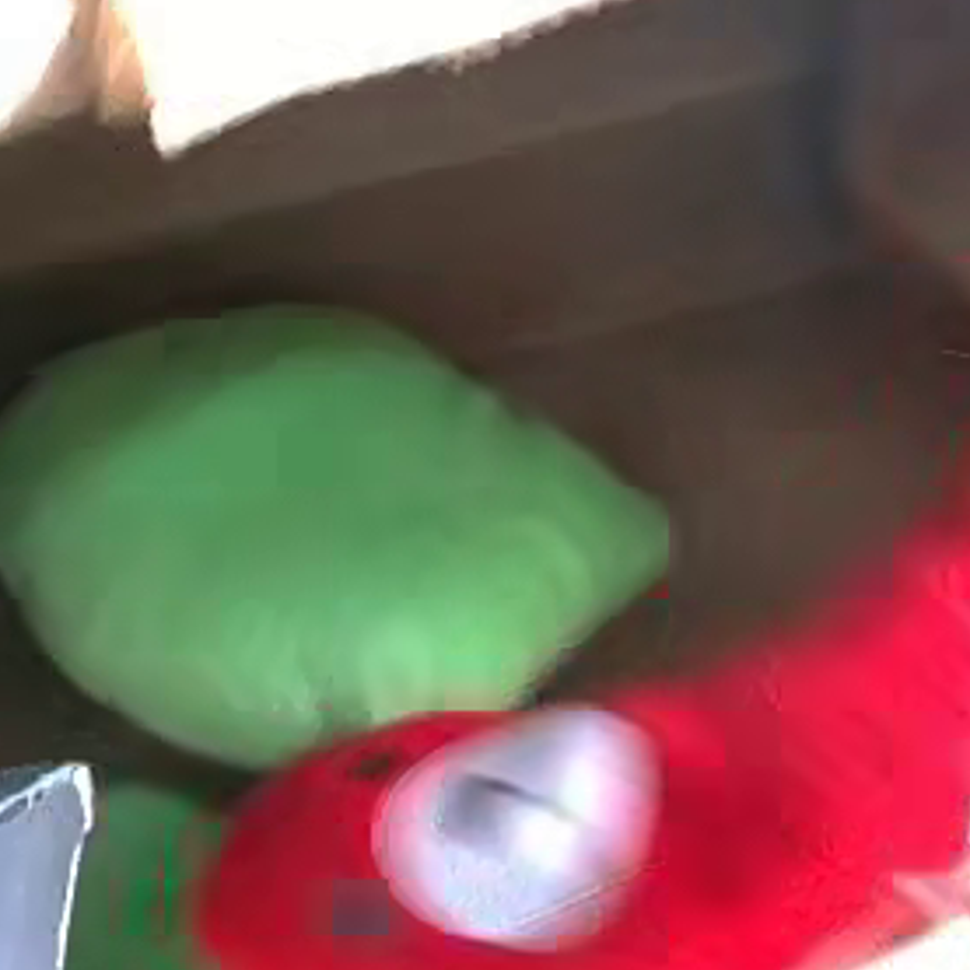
**Question:** I'm wondering whether the lime-green blob @ (271,530) is less wide than 30mm. Return a boolean.
**Answer:** false

**Question:** depth of the lime-green blob @ (271,530)
Use mm. Roughly is fine. Just the number.
**Answer:** 187

**Question:** What's the distance from my viewpoint to the red chili plush toy @ (481,908)? Use mm. Roughly is fine. Just the number.
**Answer:** 136

**Question:** dist the red chili plush toy @ (481,908) to the lime-green blob @ (271,530)? Use mm. Roughly is fine. Just the number.
**Answer:** 71

